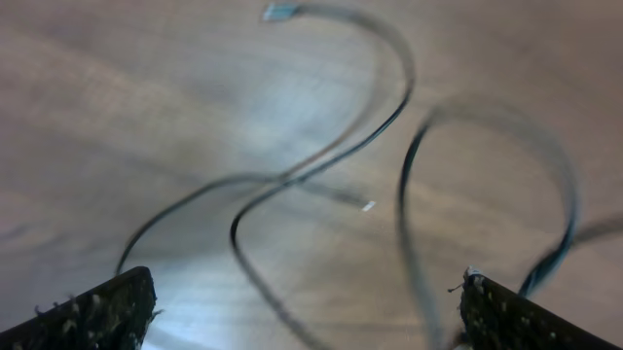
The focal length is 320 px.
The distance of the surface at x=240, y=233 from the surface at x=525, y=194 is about 376 millimetres.
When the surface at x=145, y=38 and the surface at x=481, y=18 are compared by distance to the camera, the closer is the surface at x=145, y=38.
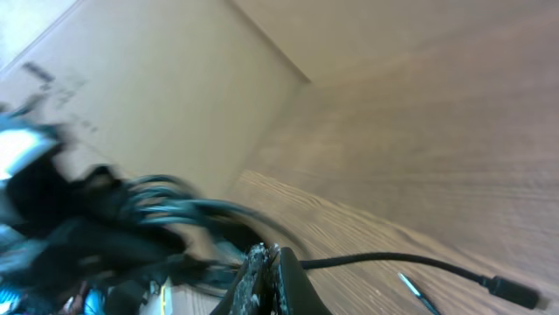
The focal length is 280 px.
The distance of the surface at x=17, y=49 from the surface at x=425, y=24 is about 973 millimetres.
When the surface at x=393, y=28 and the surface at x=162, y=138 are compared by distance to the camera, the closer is the surface at x=393, y=28.
